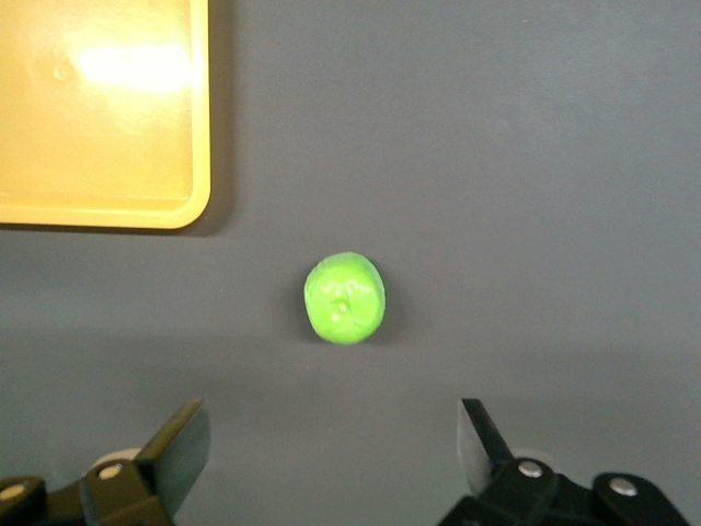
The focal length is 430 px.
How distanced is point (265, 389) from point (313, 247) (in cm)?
15.1

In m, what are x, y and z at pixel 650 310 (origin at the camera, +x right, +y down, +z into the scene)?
(0.286, 0.044, 0.404)

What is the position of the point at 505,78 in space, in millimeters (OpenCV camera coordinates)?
(134, -164, 372)

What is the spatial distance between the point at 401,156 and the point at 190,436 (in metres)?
0.31

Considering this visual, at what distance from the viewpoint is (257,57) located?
37.0 centimetres

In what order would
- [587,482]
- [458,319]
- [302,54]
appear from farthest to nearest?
[587,482], [458,319], [302,54]

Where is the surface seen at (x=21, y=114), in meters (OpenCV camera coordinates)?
(-0.299, -0.135, 0.379)

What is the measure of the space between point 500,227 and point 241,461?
34.8 centimetres

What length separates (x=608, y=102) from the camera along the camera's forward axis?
37.4cm

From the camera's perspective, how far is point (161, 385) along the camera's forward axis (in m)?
0.42

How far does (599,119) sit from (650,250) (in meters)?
0.13

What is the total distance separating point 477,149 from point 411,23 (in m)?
0.12

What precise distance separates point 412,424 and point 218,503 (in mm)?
221

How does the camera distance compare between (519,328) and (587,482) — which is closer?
(519,328)

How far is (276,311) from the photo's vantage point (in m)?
0.41

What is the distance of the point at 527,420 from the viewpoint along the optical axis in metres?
0.42

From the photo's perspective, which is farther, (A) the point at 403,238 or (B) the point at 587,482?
(B) the point at 587,482

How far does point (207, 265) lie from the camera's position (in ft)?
1.31

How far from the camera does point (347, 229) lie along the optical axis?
39.4 cm

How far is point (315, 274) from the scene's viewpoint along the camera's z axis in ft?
1.15

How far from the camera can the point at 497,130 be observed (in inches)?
14.92

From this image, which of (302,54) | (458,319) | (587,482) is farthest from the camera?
(587,482)

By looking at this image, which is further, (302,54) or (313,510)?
(313,510)
